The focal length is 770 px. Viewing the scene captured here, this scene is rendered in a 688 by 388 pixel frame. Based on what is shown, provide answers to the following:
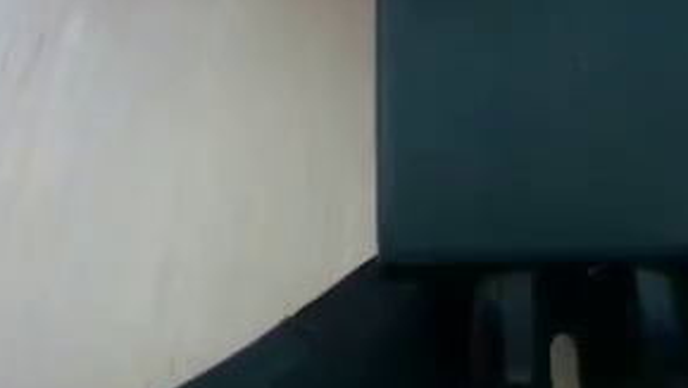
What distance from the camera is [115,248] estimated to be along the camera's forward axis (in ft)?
0.426

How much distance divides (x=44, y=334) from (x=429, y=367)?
64 millimetres

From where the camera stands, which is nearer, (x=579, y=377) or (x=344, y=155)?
(x=579, y=377)

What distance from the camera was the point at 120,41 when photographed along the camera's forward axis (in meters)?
0.137

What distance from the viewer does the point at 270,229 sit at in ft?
0.427

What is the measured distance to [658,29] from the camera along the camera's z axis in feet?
0.261

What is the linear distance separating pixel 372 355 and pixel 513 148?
0.025 m

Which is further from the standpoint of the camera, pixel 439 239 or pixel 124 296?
pixel 124 296

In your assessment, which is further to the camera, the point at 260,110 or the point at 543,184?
the point at 260,110

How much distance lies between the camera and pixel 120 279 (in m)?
0.129

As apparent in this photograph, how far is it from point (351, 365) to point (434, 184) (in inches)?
0.83

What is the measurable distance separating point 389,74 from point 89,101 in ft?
0.224

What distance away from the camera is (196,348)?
0.415 feet

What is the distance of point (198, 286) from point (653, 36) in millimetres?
81

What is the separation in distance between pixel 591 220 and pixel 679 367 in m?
0.022

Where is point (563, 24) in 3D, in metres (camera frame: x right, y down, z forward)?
(0.024, -0.019, 0.081)

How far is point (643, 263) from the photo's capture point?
78 mm

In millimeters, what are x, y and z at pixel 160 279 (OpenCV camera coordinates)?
(-28, 13, 129)

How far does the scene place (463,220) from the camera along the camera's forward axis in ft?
0.257

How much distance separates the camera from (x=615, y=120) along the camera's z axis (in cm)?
7.8

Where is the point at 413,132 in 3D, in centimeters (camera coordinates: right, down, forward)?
(0.7, -0.7, 8.2)
